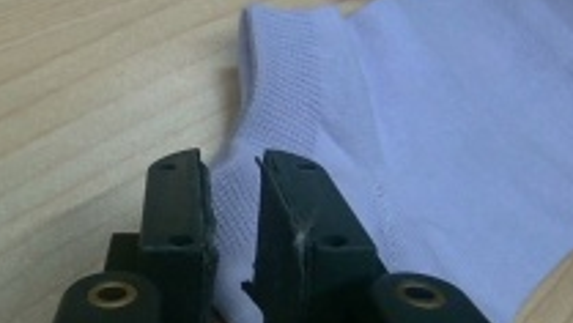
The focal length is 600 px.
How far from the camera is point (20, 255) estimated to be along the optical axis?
4.26 inches

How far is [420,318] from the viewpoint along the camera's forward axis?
0.219 feet

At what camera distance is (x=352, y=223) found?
0.08 meters

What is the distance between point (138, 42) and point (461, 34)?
0.09 metres

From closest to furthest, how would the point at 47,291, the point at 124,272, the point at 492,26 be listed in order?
the point at 124,272 → the point at 47,291 → the point at 492,26

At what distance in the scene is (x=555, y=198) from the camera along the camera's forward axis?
0.537ft

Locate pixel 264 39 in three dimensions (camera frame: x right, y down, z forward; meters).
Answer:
(-0.006, -0.028, 0.139)

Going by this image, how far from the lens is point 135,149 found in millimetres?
129

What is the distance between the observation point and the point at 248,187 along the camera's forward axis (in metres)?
0.11

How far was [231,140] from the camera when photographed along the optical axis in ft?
0.42

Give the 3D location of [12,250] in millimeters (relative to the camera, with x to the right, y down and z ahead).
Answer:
(-53, 17, 108)

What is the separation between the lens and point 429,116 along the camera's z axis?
0.16m

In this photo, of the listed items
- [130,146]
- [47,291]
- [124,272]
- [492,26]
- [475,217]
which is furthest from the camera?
[492,26]

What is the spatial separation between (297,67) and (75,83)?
0.05m

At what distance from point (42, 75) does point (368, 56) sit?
8.3 centimetres

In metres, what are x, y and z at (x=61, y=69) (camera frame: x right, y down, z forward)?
(-0.052, -0.021, 0.132)

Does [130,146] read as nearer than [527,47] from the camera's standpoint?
Yes

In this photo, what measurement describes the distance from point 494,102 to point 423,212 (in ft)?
0.15

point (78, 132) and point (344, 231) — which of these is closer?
point (344, 231)

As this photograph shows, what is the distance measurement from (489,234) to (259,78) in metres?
0.07

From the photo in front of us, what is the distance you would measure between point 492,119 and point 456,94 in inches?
0.44

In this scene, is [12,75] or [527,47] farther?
[527,47]

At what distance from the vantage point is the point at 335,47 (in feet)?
0.49
